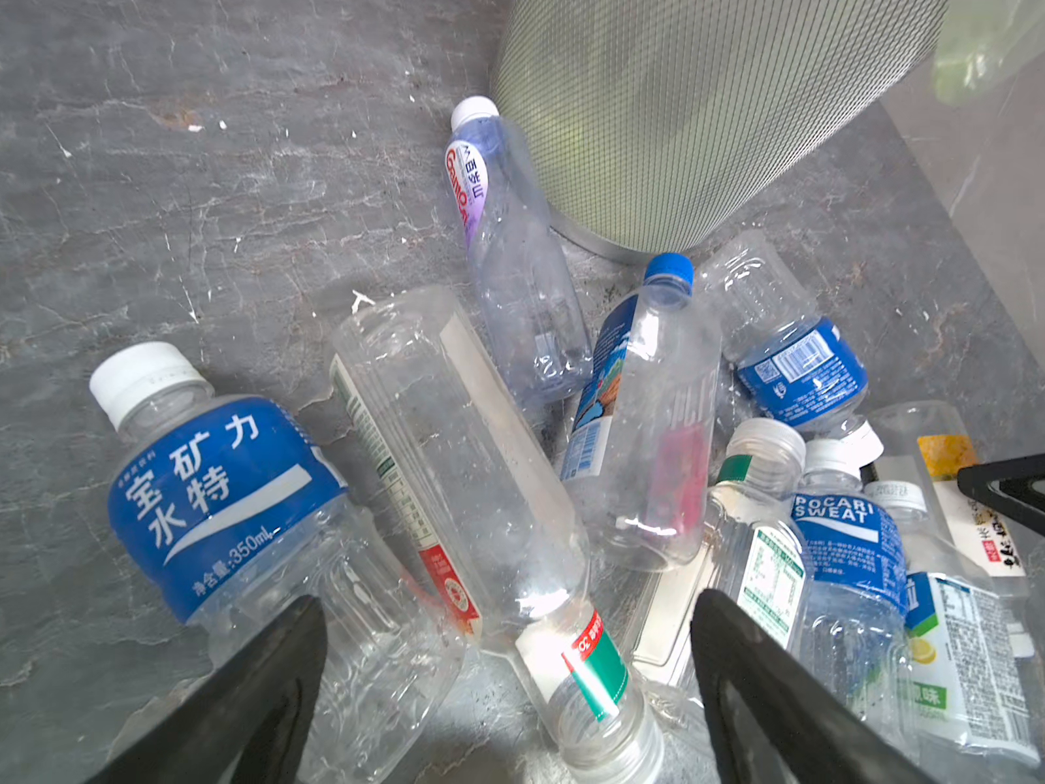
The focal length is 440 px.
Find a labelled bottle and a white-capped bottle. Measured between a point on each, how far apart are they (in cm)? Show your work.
Labelled bottle: at (235, 518), depth ≈ 13.6 cm
White-capped bottle: at (470, 480), depth ≈ 17.0 cm
Offset in the image plane ≈ 7.0 cm
Depth offset = 17.0 − 13.6 = 3.4 cm
Straight-line distance = √(offset in the image plane² + depth offset²) = √(7.0² + 3.4²) = 7.8 cm
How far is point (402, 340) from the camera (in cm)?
17.9
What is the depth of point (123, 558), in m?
0.17
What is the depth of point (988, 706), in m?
0.21
